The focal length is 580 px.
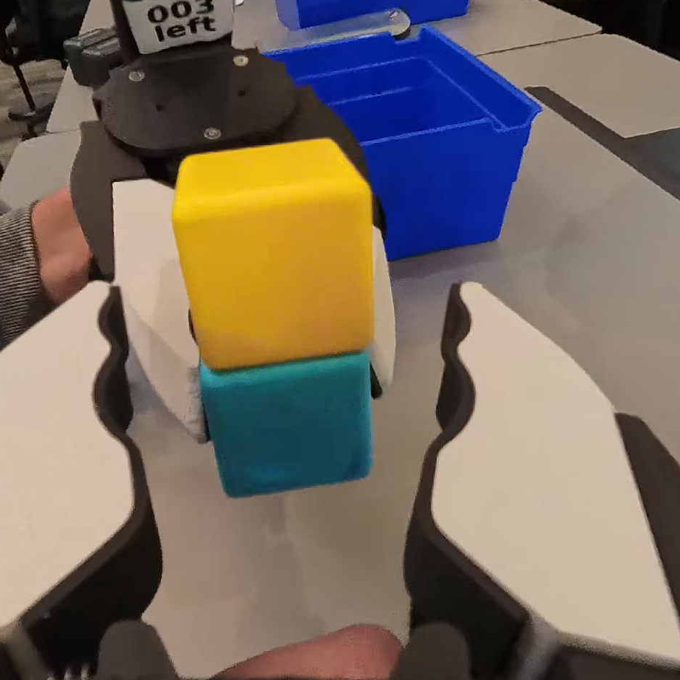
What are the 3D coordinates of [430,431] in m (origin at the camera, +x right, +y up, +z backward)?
(0.047, -0.048, -0.323)

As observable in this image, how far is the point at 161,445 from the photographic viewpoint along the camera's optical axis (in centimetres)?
32.4

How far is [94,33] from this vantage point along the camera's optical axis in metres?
0.80

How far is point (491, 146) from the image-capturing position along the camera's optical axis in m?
0.38

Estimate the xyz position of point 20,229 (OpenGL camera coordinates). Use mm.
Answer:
(-178, 62, -305)

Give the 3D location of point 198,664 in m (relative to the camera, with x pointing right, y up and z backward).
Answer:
(-0.060, -0.134, -0.241)

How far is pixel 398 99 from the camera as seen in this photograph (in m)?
0.55

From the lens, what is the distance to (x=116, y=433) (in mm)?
81

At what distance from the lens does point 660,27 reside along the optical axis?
3.715ft

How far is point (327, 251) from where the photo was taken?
125mm

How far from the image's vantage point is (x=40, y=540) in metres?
0.07

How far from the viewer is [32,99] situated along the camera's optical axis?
2818 mm
